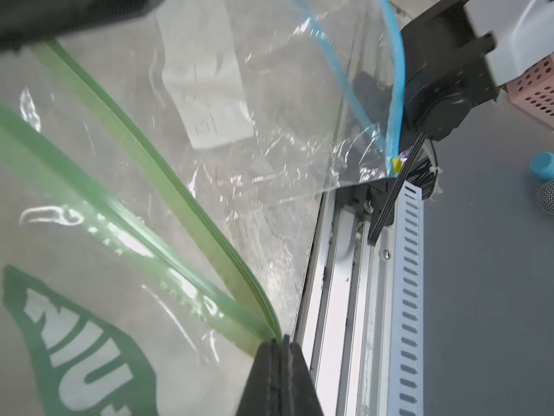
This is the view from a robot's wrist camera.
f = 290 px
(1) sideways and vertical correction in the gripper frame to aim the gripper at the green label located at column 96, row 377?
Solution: Left by 4.4 inches; down by 3.5 inches.
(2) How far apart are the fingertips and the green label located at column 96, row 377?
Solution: 6.0 inches.
